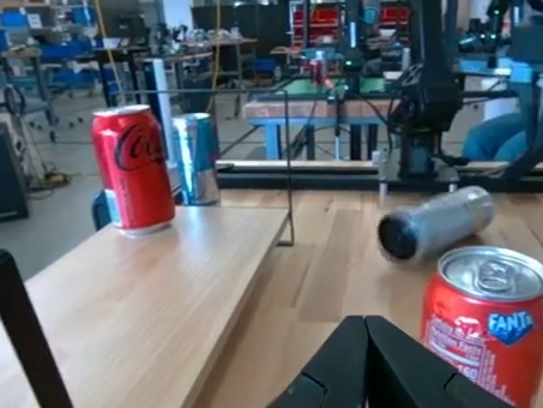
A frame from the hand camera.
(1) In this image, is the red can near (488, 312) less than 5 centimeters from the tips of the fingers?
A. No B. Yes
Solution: A. No
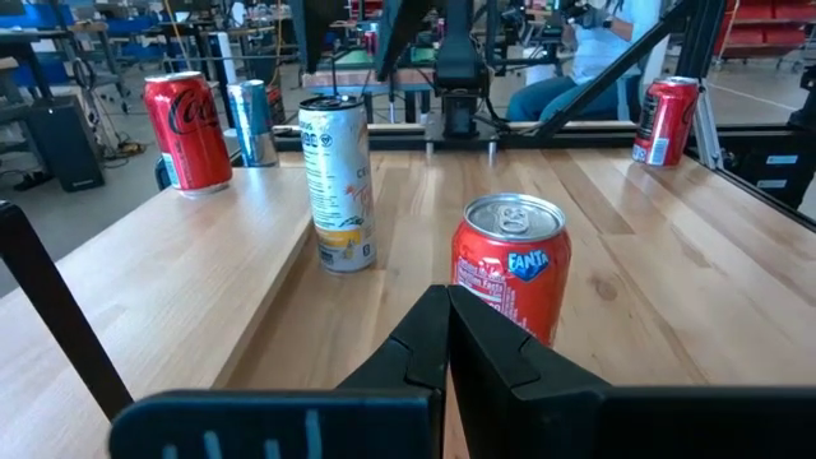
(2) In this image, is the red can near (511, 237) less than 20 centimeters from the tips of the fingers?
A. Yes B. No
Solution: A. Yes
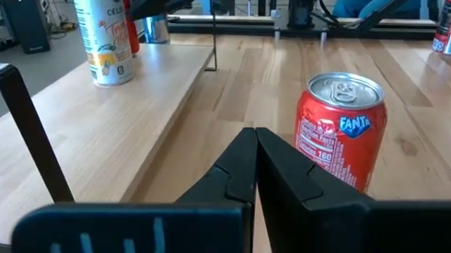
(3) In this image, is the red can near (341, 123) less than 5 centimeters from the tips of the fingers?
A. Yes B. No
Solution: B. No
